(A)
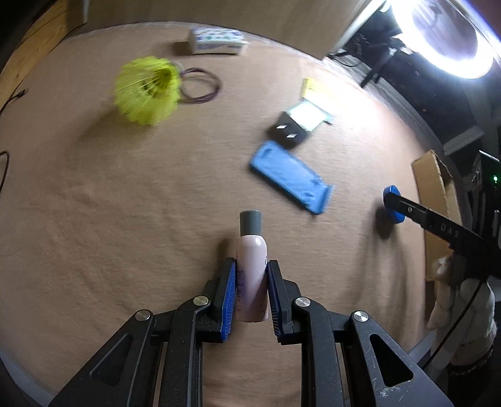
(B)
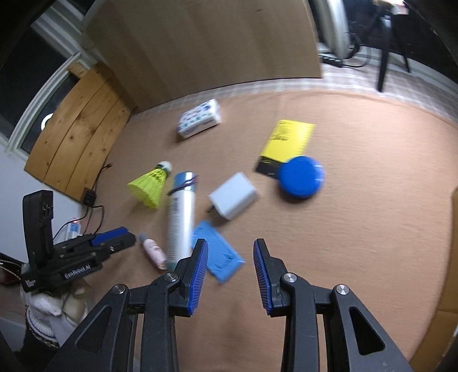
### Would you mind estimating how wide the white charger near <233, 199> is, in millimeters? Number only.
49

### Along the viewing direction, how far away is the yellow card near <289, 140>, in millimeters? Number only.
214

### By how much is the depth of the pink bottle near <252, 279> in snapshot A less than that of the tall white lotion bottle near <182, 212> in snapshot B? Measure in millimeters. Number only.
110

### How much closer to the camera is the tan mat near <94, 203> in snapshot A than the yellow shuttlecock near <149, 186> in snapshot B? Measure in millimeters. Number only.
138

